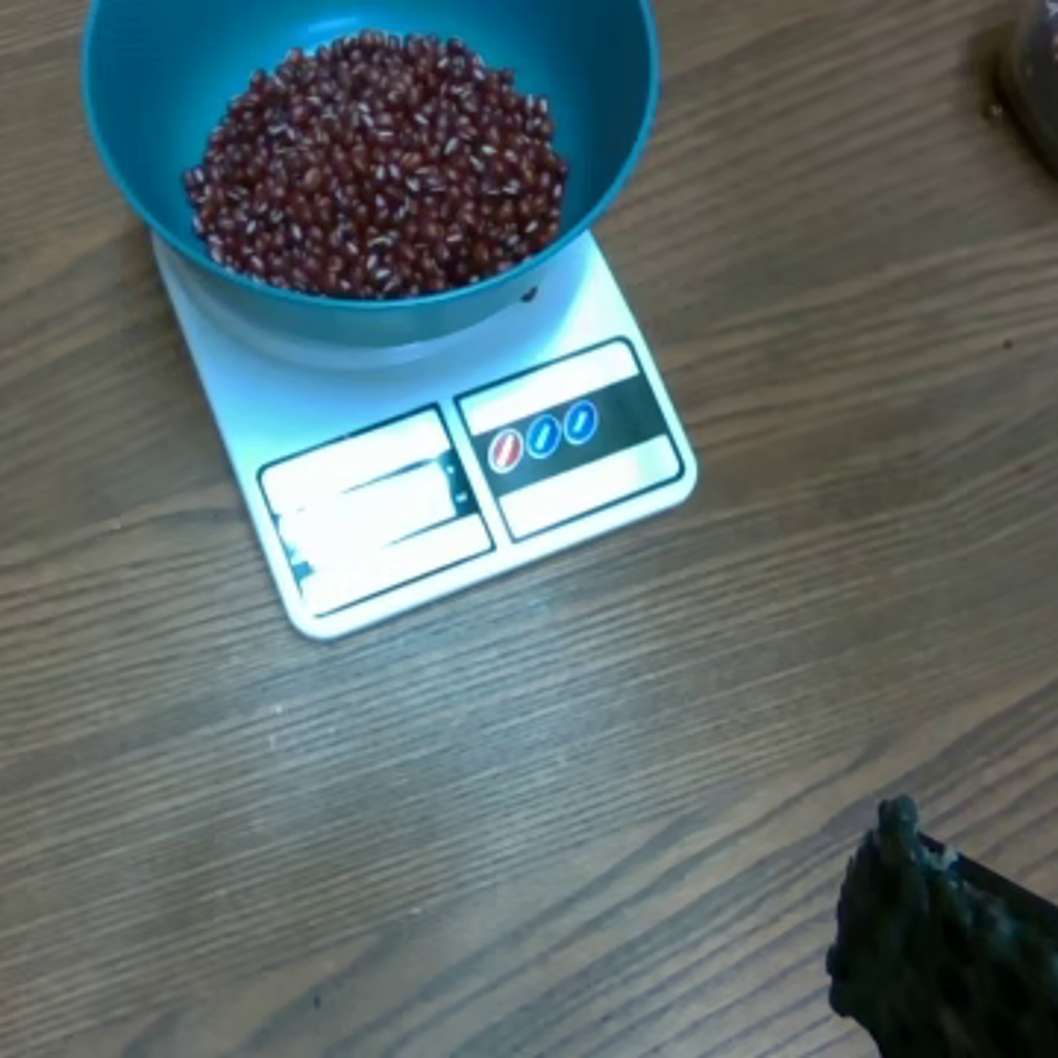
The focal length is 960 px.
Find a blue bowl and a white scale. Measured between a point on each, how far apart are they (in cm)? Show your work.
Blue bowl: at (177, 54), depth ≈ 31.2 cm
White scale: at (439, 456), depth ≈ 33.0 cm
Offset across the image ≈ 15.7 cm
Depth offset = 33.0 - 31.2 = 1.8 cm
Straight-line distance = √(offset across the image² + depth offset²) = √(15.7² + 1.8²) = 15.8 cm
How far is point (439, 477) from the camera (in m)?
0.33
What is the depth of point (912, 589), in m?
0.34
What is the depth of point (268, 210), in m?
0.32
